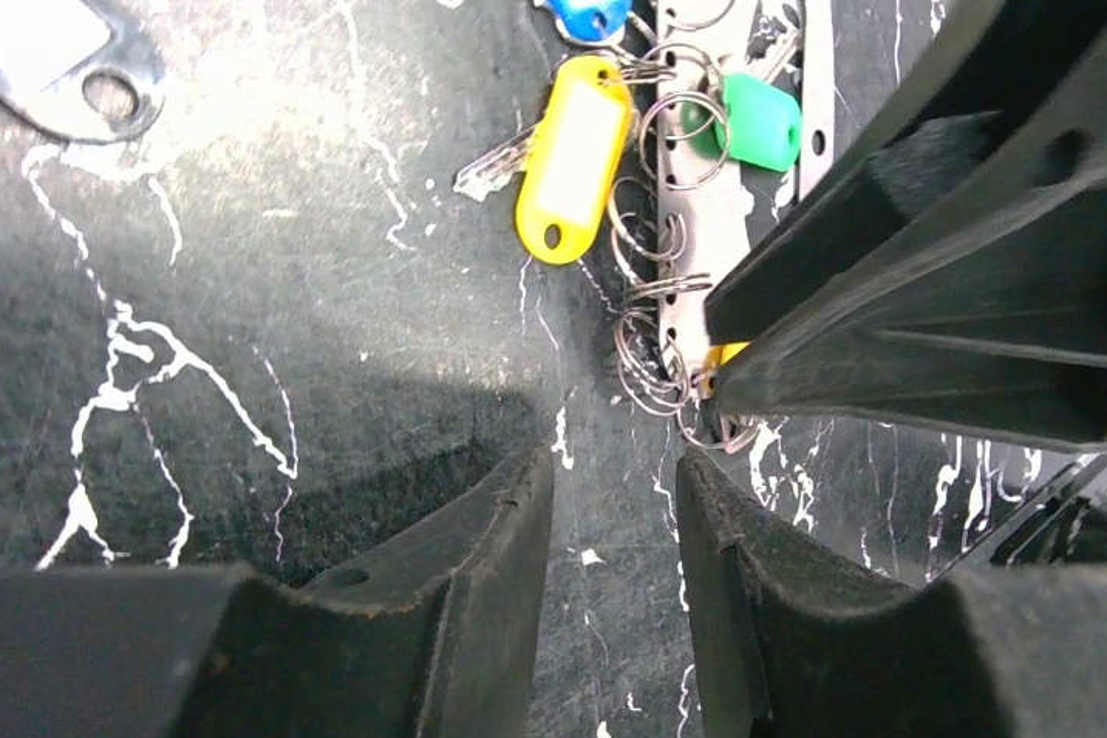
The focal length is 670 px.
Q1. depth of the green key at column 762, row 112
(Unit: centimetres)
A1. 18.8cm from the camera.

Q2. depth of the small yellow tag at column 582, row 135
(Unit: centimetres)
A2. 15.6cm from the camera.

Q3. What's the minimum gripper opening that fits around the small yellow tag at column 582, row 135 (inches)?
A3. Approximately 0.8in.

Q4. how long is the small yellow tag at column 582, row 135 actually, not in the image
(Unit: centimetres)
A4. Maybe 5.0cm.

